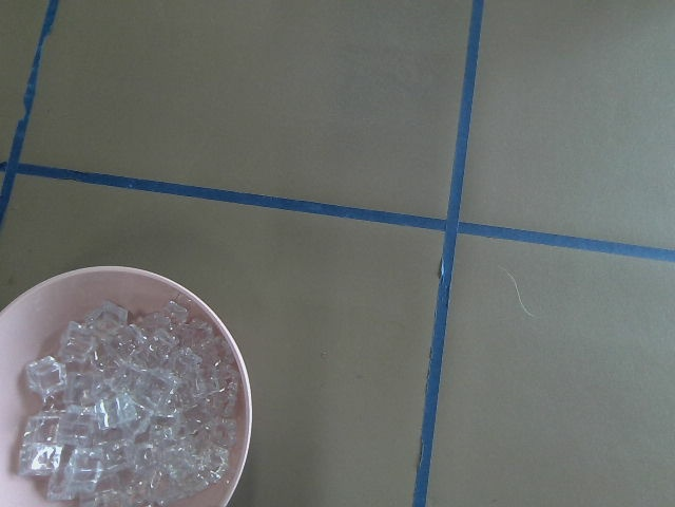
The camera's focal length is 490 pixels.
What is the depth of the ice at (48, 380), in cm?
39.2
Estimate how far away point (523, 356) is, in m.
0.41
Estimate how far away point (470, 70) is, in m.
0.45
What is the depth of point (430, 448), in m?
0.41
